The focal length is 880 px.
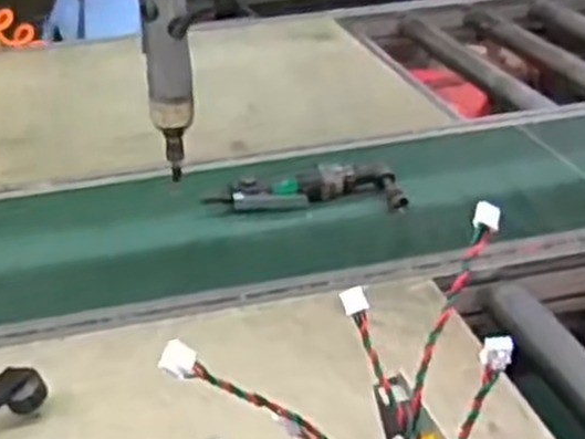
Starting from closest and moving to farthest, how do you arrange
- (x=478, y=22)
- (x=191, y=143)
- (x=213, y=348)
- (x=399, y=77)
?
(x=213, y=348), (x=191, y=143), (x=399, y=77), (x=478, y=22)

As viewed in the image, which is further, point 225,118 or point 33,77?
point 33,77

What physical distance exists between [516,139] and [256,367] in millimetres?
587

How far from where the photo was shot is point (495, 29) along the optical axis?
76.55 inches

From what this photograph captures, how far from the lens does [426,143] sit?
1.19 meters

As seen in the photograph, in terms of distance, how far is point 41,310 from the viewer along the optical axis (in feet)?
3.19

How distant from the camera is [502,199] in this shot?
43.12 inches

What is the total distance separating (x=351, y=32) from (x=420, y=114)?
41.9 cm

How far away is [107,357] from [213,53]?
34.59 inches

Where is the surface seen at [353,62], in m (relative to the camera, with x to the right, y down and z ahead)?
(0.111, -0.289, 1.634)

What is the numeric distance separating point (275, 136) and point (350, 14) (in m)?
0.62

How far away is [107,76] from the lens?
1.53 metres

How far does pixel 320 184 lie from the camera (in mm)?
1106

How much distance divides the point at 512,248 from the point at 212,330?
36.9 cm

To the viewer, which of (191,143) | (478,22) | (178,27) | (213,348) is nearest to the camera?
(178,27)

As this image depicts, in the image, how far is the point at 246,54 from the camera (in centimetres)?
162.0

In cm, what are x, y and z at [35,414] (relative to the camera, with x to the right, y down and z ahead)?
(-22.4, 17.0, 76.2)

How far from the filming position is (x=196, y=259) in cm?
103.7

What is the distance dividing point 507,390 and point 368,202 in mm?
363

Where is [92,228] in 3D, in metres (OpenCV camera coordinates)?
(-0.244, 0.011, 1.066)

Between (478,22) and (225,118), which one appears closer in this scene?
(225,118)

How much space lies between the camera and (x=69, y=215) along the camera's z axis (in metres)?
1.08
